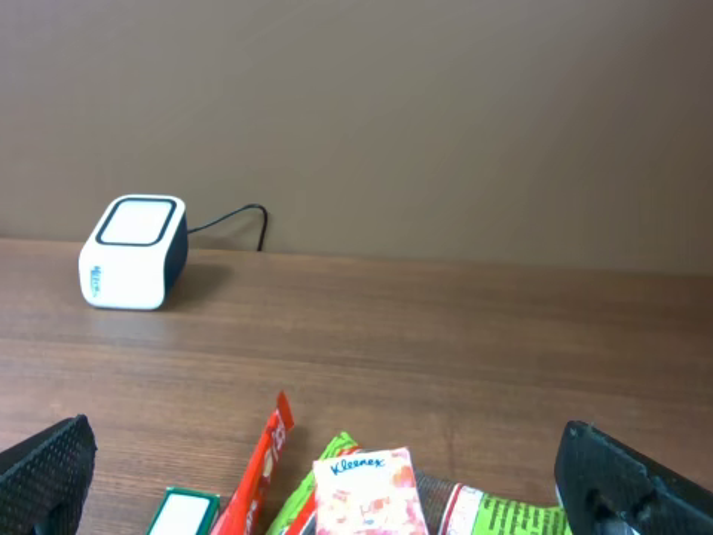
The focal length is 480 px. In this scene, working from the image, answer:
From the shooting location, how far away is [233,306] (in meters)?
0.498

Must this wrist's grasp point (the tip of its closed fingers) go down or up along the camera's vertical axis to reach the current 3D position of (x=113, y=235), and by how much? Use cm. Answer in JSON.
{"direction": "up", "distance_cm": 6.8}

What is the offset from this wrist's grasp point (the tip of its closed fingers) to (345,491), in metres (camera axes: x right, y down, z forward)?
(0.000, 0.082, 0.156)

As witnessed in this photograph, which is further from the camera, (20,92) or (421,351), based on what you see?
(20,92)

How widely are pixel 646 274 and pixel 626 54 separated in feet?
0.905

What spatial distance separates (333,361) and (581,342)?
0.238 meters

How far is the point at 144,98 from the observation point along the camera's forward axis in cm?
55.8

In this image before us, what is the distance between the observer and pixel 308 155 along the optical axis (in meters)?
0.585

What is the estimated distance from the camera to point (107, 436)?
330 mm

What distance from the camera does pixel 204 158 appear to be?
0.588m

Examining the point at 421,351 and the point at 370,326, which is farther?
the point at 370,326

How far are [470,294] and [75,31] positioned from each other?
0.540m

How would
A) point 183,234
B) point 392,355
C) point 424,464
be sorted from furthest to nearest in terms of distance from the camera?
point 183,234 > point 392,355 > point 424,464

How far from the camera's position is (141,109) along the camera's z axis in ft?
1.849

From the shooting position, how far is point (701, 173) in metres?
0.585

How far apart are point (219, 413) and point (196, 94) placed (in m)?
0.382

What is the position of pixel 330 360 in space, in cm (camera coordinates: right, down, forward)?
(-2.3, 8.2, 42.5)

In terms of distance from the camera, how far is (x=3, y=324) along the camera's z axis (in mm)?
446

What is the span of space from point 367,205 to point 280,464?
1.198 feet

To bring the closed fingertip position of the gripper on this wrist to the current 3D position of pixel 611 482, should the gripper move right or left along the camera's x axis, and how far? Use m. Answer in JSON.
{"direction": "right", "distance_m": 0.047}

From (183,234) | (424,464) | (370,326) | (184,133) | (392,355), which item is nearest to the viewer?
(424,464)

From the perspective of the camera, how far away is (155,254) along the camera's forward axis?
470 millimetres

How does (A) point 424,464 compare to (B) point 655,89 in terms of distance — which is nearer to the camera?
(A) point 424,464

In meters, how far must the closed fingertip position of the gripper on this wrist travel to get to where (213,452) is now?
0.264

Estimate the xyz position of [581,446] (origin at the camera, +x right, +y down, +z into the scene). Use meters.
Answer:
(0.040, 0.032, 0.089)

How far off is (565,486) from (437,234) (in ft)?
1.779

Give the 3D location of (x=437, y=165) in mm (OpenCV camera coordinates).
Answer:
(96, -122, 587)
